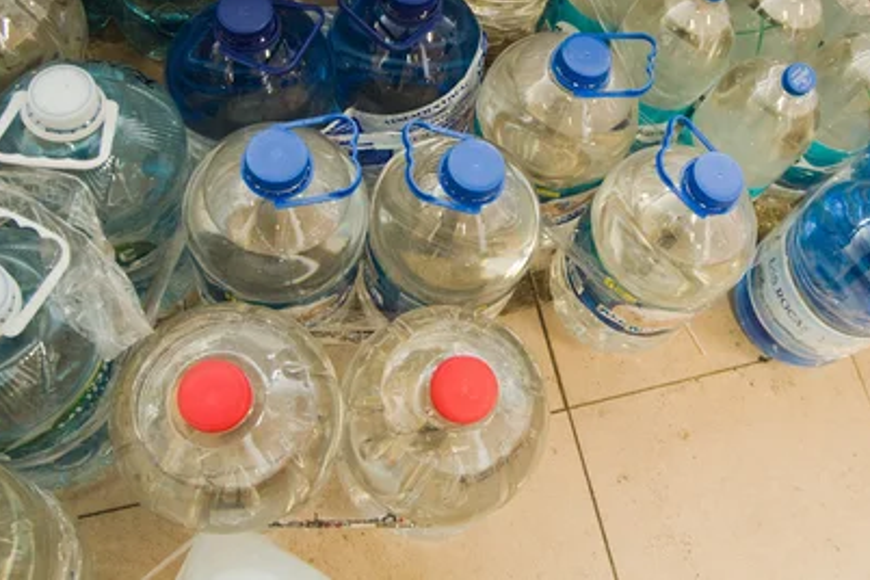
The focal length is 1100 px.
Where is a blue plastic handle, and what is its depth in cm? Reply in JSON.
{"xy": [295, 55], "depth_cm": 81.4}
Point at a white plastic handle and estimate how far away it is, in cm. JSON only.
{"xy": [18, 308], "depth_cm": 66.5}
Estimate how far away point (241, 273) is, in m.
0.79
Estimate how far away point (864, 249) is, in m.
0.91
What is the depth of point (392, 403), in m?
0.74
